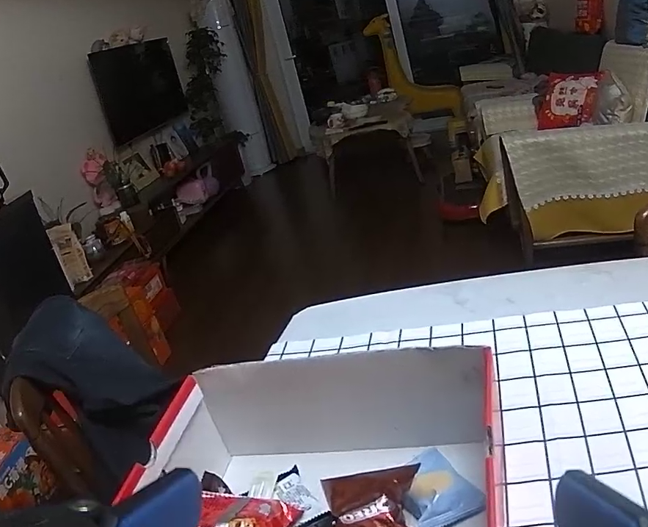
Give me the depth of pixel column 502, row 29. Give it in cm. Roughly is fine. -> About 453 cm from the camera.
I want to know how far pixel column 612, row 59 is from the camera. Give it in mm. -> Maybe 2184 mm.
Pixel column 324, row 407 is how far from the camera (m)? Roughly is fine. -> Depth: 0.47 m.
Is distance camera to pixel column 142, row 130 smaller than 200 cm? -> no
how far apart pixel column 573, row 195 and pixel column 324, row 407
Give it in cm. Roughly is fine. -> That's roughly 182 cm.
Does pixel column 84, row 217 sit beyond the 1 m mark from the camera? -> yes
